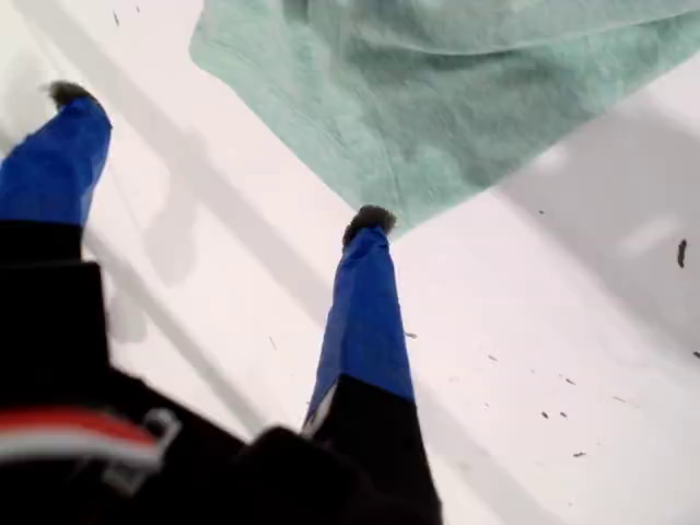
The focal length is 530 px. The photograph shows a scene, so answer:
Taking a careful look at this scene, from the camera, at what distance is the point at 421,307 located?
277 millimetres

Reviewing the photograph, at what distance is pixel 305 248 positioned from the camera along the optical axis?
0.304 meters

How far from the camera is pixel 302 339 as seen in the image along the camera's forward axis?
1.141ft

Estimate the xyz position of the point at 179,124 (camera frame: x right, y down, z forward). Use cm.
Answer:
(-9.6, -7.9, 30.9)

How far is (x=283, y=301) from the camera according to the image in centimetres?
33.8

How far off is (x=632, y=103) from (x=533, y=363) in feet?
0.412

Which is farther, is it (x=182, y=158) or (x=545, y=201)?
(x=182, y=158)

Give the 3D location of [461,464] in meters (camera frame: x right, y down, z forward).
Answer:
(0.067, 0.119, 0.317)

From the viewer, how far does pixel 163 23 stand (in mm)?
276

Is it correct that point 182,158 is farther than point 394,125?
Yes

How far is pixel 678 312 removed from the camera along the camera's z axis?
20.5 cm

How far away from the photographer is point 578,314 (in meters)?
0.231

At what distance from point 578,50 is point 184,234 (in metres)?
0.258

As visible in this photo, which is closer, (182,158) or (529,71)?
(529,71)

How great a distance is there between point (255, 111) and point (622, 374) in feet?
0.694

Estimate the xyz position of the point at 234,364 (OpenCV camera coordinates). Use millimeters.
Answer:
(-85, 78, 408)

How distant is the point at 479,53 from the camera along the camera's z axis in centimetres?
20.0

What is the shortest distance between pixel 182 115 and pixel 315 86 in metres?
0.097

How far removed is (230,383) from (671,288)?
1.055 ft

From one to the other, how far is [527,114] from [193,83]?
0.176 metres

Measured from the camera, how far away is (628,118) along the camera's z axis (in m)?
0.185
